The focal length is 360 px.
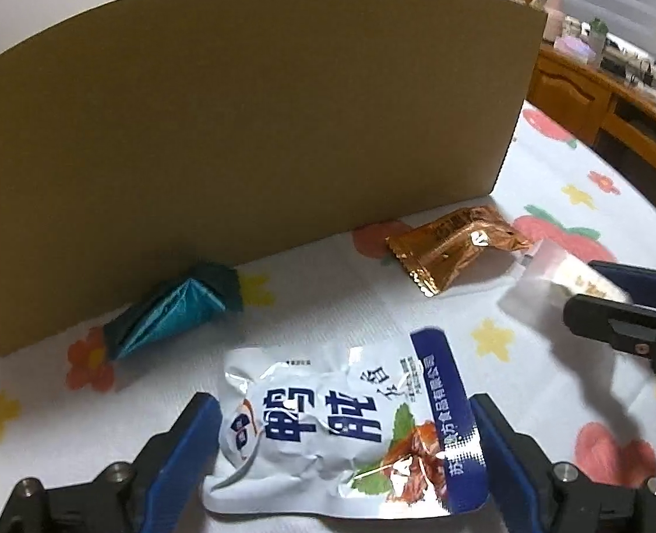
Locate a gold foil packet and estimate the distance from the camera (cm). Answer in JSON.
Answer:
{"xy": [454, 251], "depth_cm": 15.7}

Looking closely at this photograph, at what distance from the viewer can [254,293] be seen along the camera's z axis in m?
0.153

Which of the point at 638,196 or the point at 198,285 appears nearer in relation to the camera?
the point at 198,285

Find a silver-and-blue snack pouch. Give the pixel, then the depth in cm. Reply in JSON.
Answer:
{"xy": [346, 429], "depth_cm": 9.7}

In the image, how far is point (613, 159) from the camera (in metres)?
1.084

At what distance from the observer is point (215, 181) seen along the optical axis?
0.126m

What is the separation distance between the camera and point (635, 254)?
0.180 meters

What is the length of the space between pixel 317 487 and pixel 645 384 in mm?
162

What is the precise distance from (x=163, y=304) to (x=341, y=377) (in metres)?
0.071

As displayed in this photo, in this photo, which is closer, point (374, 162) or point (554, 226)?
point (374, 162)

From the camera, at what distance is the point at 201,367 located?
5.03 inches

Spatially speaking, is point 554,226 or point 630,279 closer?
point 630,279

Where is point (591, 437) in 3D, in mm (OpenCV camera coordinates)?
(107, 67, 103)

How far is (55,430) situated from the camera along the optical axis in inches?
4.08

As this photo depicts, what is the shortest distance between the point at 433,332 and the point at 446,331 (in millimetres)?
23

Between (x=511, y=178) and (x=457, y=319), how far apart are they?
14.0cm

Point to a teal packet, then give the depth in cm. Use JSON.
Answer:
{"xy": [172, 312], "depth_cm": 12.5}

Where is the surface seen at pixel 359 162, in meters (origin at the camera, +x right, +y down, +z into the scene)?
(0.013, -0.045, 0.149)

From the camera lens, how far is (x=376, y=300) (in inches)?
5.97

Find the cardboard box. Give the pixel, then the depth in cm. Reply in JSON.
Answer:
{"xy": [207, 149], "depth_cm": 11.4}

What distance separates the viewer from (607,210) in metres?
0.213
